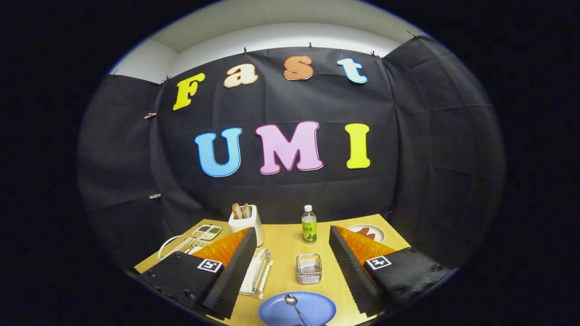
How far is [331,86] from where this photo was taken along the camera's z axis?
2.493 feet

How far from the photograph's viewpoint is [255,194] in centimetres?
80.1

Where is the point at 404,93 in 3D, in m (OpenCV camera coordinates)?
(0.771, -0.610, 0.673)

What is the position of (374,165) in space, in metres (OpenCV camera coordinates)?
(0.493, -0.027, 0.825)

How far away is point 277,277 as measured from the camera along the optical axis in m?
0.37

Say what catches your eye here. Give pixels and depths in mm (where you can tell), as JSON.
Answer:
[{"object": "metal spoon", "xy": [293, 304]}, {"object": "small divided tray", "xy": [206, 232], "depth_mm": 618}, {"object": "white dish rack", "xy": [257, 274], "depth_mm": 328}, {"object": "white toaster", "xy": [246, 222], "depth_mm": 523}, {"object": "small wire basket", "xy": [308, 268]}, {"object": "white wire holder", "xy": [181, 244]}]

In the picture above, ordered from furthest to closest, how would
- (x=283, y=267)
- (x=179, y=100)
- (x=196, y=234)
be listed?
(x=179, y=100) > (x=196, y=234) > (x=283, y=267)

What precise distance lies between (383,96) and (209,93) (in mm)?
1171

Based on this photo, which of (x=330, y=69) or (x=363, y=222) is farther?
(x=330, y=69)

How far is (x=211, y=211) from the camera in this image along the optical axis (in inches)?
32.05

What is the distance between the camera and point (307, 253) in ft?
1.64

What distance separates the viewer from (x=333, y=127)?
0.78 meters

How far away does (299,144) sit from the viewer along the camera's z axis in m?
0.78

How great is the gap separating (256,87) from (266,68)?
0.18m

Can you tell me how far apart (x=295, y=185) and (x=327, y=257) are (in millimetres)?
462

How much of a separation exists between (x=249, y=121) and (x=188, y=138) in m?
0.43

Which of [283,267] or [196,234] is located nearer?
[283,267]

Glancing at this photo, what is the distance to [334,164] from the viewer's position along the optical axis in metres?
0.81
